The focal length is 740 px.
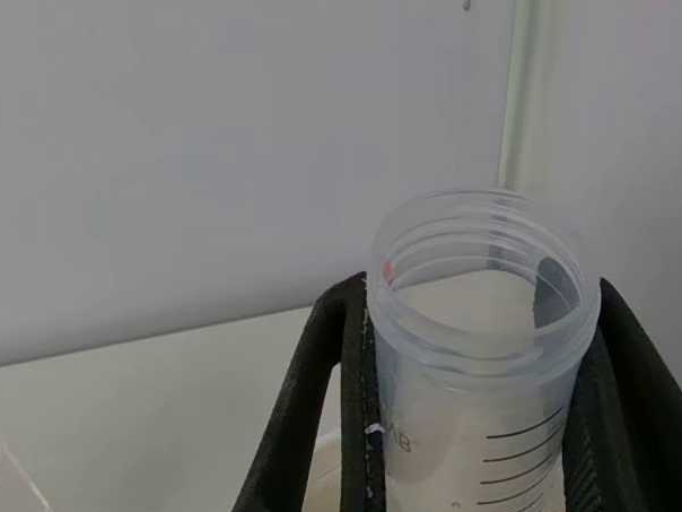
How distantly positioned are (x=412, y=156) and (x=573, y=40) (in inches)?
3.11

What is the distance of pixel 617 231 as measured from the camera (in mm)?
242

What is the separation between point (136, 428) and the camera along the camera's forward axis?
285 millimetres

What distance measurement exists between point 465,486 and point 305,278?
22.2cm

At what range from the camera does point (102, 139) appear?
26.7 centimetres

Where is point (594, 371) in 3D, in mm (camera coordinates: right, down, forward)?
(35, 16, 98)

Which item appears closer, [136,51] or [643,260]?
[643,260]

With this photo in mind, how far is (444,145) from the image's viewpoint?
11.86 inches

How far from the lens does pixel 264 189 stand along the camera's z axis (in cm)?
29.4

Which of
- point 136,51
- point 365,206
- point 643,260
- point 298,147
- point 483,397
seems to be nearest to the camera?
point 483,397

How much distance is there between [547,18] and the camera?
0.866 ft

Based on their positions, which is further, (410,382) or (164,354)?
(164,354)

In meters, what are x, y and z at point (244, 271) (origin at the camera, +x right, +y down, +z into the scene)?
(-0.040, 0.007, 0.318)

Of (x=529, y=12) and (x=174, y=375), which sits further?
(x=174, y=375)

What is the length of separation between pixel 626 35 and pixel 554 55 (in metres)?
0.048

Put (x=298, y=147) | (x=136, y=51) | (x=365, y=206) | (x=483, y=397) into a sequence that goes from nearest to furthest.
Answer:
(x=483, y=397) → (x=136, y=51) → (x=298, y=147) → (x=365, y=206)

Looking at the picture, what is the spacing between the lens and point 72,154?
0.268 m

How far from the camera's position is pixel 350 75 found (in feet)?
0.893

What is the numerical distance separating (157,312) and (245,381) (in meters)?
0.052

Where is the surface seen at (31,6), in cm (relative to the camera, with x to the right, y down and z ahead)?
(-9.2, -7.4, 23.6)

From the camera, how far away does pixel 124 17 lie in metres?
0.244

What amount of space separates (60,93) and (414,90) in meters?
0.123
